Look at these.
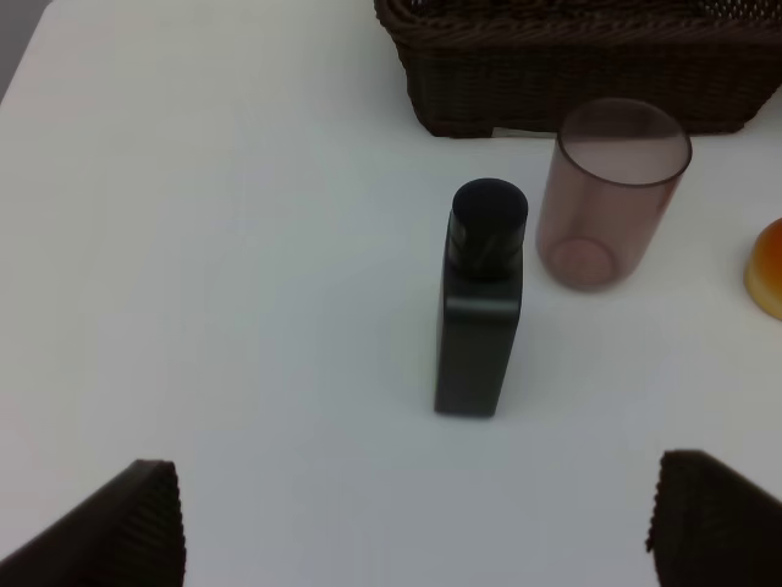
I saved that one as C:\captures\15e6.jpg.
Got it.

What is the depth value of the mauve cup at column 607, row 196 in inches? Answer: 14.4 in
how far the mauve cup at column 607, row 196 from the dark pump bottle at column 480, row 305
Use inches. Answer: 4.0 in
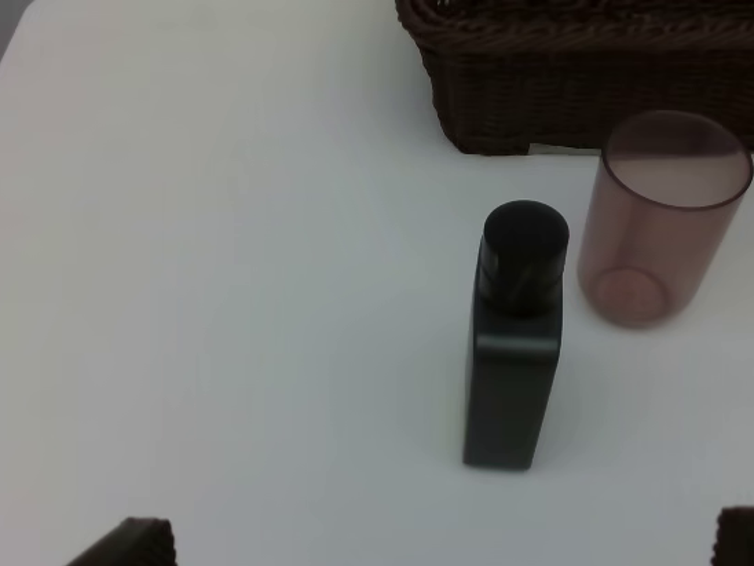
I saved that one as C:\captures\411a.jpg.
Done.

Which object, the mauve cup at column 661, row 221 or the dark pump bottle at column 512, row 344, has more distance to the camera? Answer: the mauve cup
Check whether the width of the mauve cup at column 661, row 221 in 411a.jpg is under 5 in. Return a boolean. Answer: true
